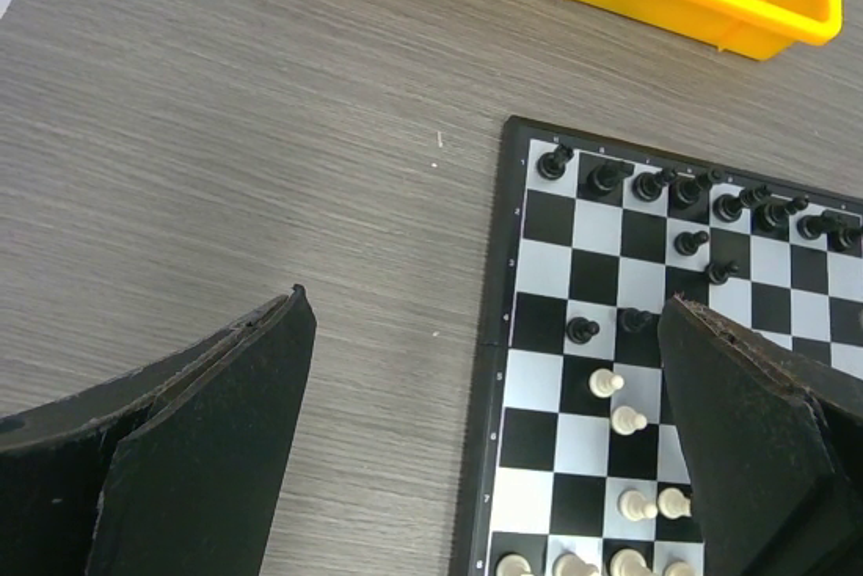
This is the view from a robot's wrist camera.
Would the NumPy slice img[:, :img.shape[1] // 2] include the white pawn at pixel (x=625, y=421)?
No.
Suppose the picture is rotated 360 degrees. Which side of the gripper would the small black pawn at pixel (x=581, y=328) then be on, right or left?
Right.
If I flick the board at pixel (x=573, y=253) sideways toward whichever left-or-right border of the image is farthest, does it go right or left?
Left.
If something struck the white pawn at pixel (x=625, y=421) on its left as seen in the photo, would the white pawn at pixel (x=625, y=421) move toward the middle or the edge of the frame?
The edge.
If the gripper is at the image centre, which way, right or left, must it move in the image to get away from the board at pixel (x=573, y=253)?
Left.
